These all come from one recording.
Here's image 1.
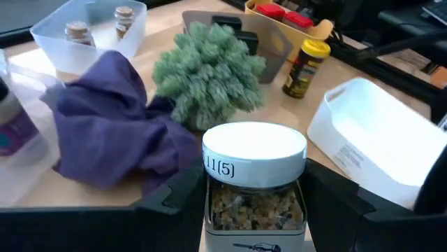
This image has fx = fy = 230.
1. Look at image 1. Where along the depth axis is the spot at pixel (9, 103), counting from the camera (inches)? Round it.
9 inches
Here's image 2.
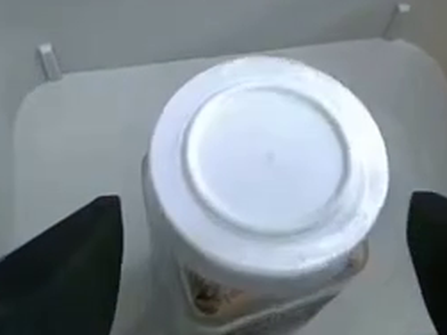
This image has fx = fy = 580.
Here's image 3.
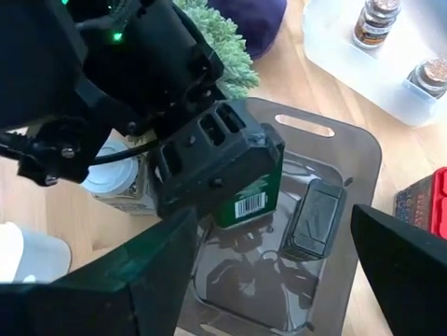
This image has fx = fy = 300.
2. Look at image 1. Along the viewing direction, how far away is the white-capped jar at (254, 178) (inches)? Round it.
3 inches
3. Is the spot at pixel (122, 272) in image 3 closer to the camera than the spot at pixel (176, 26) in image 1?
yes
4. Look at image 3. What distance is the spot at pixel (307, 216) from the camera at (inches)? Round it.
9 inches
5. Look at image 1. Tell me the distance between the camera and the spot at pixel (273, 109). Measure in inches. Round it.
17 inches
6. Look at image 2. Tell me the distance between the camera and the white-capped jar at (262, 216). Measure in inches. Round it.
4 inches
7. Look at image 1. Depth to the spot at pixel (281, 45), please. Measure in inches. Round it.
19 inches
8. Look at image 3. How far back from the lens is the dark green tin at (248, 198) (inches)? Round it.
10 inches
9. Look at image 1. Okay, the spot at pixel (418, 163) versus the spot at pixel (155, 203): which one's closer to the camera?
the spot at pixel (155, 203)
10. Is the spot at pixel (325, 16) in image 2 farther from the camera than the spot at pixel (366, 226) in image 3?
yes
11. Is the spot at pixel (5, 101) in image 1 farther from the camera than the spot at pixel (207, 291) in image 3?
no
